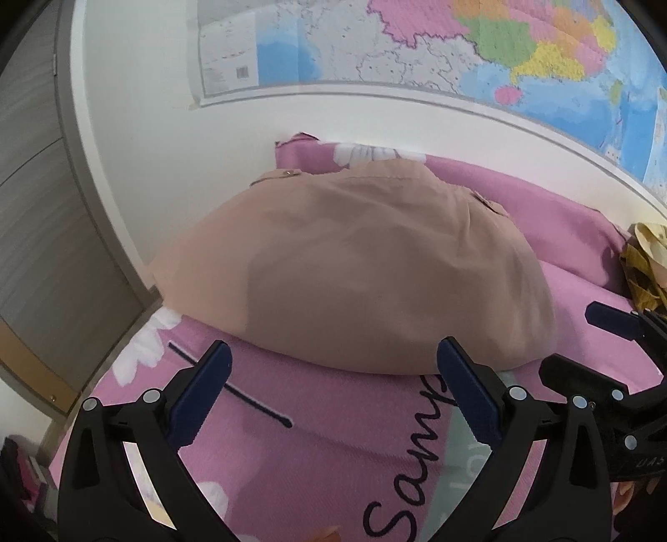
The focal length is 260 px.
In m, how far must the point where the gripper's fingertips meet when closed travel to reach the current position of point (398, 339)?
0.042

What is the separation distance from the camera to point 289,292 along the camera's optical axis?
0.163 metres

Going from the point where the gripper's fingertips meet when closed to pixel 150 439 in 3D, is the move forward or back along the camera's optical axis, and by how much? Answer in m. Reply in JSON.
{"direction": "back", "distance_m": 0.087}

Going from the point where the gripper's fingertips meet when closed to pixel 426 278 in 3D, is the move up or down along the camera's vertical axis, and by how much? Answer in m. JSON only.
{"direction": "up", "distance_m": 0.030}

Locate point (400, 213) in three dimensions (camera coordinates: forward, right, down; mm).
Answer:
(203, 54, -47)

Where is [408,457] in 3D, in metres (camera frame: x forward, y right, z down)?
(0.119, 0.043, 0.111)

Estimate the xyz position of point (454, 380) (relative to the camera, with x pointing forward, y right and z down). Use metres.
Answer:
(0.089, 0.048, 0.044)

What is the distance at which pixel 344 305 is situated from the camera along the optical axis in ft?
0.510

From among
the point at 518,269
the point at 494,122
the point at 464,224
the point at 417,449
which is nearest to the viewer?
the point at 417,449

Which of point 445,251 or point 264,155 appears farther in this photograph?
point 264,155

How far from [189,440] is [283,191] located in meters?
0.241

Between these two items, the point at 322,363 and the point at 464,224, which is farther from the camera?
the point at 464,224

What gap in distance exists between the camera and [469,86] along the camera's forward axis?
0.723 feet

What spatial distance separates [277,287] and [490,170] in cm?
30.0

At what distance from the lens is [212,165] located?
45.1 cm

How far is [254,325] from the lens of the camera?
6.63 inches

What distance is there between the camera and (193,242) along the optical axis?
209 millimetres

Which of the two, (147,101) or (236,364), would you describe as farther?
(147,101)

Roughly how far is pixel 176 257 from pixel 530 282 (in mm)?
314

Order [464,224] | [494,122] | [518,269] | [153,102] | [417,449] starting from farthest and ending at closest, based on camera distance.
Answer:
[153,102] > [494,122] > [464,224] > [518,269] > [417,449]

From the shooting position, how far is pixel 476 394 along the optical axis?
0.231 feet

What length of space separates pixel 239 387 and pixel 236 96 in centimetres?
42.3

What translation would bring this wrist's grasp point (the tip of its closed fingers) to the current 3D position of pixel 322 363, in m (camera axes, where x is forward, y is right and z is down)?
(0.033, -0.008, 0.027)

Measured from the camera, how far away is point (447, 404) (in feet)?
0.468

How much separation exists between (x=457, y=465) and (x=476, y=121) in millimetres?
348

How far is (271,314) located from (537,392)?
208 millimetres

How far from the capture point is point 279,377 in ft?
0.521
